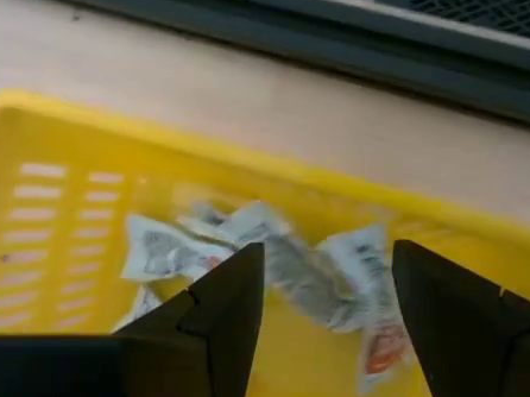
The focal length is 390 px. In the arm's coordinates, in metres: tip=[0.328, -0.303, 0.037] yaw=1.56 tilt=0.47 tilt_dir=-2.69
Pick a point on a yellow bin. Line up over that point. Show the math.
Yellow bin: pixel (29, 111)
Going straight down, the gripper lands at: (336, 248)
Offset right in the picture ~ -0.075 m
Offset up in the picture ~ 0.038 m
Picture right, in the arm's axes = (cos(yaw), sin(yaw)) = (cos(1.56), sin(1.56)) = (0.011, 1.000)
Picture up, in the arm's axes = (-sin(yaw), cos(yaw)) = (-1.000, 0.011)
Move = offset right * picture right + offset up * picture up = -0.075 * (0.011, 1.000) + 0.038 * (-1.000, 0.011) = (-0.039, -0.075) m
Goal = tip + move = (0.328, -0.303) + (-0.039, -0.075) = (0.289, -0.378) m
Distance to move = sqrt((-0.039)**2 + (-0.075)**2) = 0.085 m
Lined up to begin with (within 0.02 m)? 0.085 >= 0.02, so no
